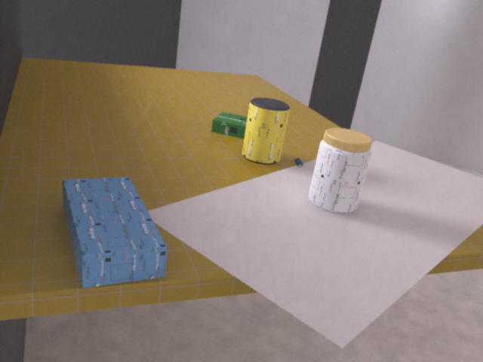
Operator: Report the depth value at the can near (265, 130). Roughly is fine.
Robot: Around 849 millimeters.
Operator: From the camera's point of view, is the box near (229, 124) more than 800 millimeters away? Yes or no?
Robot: Yes.
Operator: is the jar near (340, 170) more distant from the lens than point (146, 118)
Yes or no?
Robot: No.
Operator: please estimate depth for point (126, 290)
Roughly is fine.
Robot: Around 498 millimeters.
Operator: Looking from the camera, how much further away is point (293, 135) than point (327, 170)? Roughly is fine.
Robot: Around 372 millimeters.
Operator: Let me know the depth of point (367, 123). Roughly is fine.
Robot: Around 3812 millimeters.
